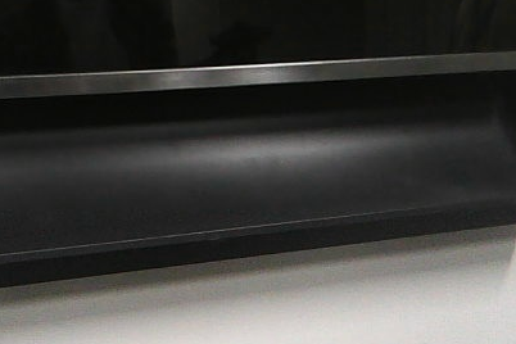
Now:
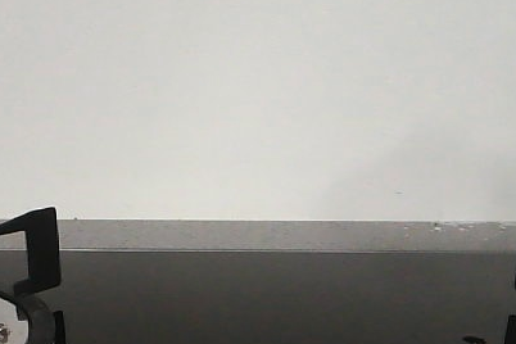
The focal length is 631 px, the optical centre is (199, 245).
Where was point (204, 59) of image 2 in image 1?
out of view
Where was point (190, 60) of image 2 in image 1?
out of view
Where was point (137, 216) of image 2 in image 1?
out of view
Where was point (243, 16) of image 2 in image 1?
out of view
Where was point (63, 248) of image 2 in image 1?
out of view
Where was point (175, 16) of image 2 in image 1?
out of view
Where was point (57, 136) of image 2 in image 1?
out of view
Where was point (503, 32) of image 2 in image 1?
out of view
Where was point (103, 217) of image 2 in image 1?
out of view
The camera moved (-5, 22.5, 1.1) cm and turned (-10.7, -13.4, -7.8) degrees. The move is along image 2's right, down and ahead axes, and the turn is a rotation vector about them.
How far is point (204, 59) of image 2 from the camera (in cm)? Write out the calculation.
Match in image 1: out of view, so can't triangulate
Depth by eye ≈ 52.1 cm
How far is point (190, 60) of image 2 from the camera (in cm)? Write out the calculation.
Match in image 1: out of view, so can't triangulate
Depth by eye ≈ 52.1 cm
